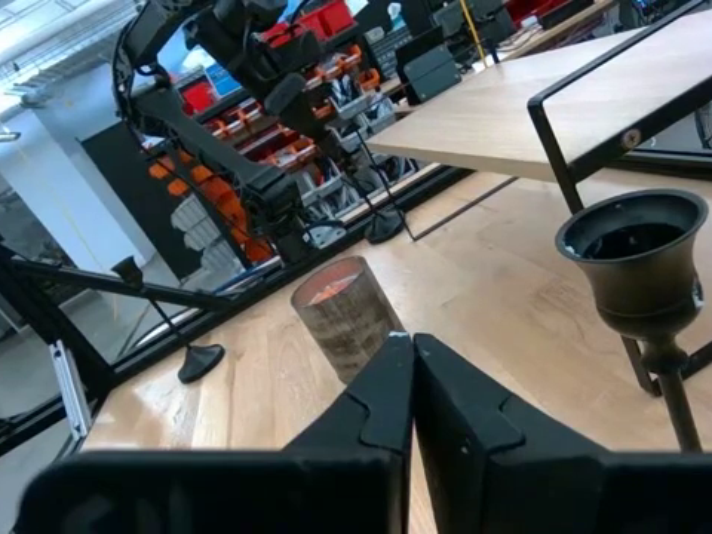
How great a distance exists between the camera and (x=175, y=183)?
278.0 cm

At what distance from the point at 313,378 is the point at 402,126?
294 millimetres

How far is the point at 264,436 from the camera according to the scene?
0.430 m

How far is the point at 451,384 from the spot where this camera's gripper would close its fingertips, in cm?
3.3

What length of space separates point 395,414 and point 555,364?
0.295 m

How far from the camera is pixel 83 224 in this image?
4546 millimetres

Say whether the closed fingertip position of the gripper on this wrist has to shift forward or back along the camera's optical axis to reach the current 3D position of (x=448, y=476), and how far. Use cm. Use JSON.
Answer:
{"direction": "back", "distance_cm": 3.5}

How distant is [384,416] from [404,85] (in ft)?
7.915

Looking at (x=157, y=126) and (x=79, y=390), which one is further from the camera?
(x=157, y=126)

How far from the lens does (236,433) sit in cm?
45.6

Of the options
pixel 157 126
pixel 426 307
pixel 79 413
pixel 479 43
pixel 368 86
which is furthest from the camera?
pixel 479 43

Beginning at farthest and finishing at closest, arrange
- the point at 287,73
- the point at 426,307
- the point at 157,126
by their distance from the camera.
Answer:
1. the point at 157,126
2. the point at 287,73
3. the point at 426,307

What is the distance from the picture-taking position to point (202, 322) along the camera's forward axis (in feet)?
2.465

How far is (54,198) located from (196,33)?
15.298 ft

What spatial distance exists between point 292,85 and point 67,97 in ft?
15.649

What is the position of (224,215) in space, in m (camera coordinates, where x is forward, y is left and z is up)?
(2.716, 0.741, 0.290)

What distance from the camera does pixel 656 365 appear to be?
128 millimetres

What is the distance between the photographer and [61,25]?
3.861 meters

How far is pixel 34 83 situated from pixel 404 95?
3614 millimetres

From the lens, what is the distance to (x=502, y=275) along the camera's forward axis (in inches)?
18.14

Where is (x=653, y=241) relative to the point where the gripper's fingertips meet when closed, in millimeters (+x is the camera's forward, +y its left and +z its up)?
(12, -65, 26)

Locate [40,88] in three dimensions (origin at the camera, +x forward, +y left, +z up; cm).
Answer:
(428.3, 282.5, 160.3)

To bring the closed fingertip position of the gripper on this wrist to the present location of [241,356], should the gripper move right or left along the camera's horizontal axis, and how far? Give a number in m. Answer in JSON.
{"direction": "left", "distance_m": 0.157}

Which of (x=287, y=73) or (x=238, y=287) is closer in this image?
(x=287, y=73)

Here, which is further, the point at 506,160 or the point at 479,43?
the point at 479,43

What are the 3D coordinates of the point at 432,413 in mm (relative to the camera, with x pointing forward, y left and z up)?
(82, -13, -25)

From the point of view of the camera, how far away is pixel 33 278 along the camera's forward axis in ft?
2.244
